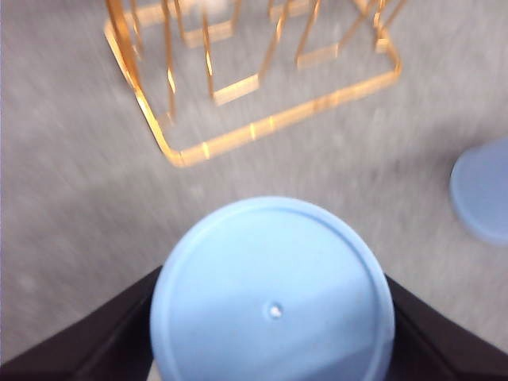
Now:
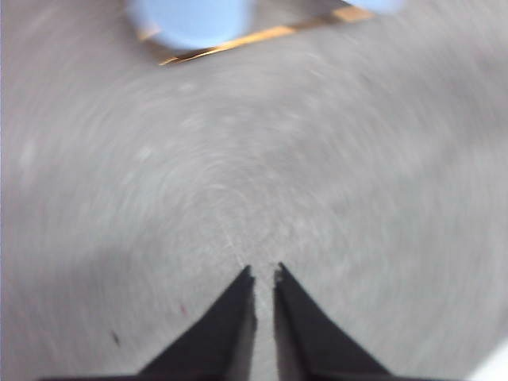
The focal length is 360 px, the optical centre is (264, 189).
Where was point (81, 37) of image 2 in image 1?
[87, 134]
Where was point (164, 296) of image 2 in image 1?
out of view
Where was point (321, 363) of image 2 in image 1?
on the gripper
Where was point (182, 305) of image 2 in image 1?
out of view
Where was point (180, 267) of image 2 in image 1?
out of view
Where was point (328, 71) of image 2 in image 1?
[357, 160]
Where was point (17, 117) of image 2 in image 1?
[17, 235]
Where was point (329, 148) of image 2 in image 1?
hidden
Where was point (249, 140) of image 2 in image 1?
hidden
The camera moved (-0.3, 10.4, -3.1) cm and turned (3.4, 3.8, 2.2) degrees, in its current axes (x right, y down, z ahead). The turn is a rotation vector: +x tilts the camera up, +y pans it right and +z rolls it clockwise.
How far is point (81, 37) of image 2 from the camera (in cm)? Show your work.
Same point in image 1: (87, 134)
Lens distortion: small
Corrected for the turn = (87, 134) rotated by (-3.4, -3.8, -2.2) degrees = (56, 162)
Parallax in y = 162 - 37 = 125 px
Pixels from centre = 162 - 189 = -27 px
Depth = (focal length * move down - pixels from centre * move ahead) / parallax = (360 * 10.4 - (-27) * (-3.1)) / 125 = (3744 - 83.7) / 125 = 3660.3 / 125 = 29.3 cm
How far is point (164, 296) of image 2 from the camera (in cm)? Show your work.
Same point in image 1: out of view, so can't triangulate
Depth by eye ≈ 24.2 cm
